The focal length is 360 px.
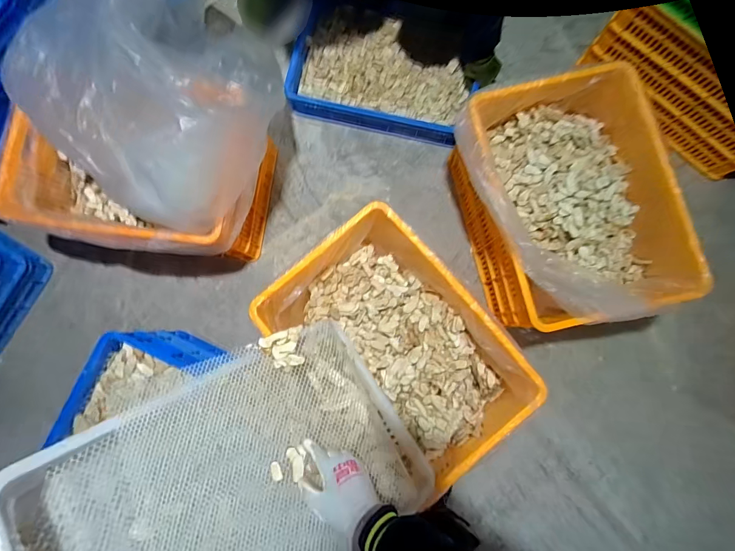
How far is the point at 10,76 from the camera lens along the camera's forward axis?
0.70m

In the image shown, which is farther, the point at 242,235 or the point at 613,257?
the point at 242,235

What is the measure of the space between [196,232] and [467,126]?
0.70m

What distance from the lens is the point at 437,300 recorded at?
90.6 centimetres

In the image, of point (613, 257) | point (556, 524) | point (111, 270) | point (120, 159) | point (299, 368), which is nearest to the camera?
point (299, 368)

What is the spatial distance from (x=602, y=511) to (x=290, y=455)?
0.99 metres

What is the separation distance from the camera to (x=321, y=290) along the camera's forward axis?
0.96 meters

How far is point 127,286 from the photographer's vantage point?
3.895 feet

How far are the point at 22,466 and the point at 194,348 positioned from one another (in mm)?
576

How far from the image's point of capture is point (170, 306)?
116.8 cm

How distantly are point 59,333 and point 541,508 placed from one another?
1.60 metres

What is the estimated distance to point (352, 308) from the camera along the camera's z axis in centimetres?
92.6

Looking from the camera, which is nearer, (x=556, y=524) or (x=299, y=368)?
(x=299, y=368)

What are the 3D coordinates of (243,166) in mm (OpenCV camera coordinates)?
(-312, -274, 910)

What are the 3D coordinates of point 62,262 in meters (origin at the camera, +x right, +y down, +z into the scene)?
(-1.034, -0.044, 1.225)

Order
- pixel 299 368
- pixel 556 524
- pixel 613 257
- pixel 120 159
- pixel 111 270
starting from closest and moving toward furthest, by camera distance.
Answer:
pixel 299 368
pixel 120 159
pixel 613 257
pixel 556 524
pixel 111 270

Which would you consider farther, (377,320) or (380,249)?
(380,249)

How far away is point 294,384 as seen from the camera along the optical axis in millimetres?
640

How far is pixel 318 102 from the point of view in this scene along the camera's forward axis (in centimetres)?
117.2

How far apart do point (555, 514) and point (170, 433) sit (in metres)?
1.03

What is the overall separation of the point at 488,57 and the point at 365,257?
673mm

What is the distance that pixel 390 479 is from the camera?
664mm

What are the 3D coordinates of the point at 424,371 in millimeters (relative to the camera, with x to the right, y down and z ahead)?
(134, 226, 856)
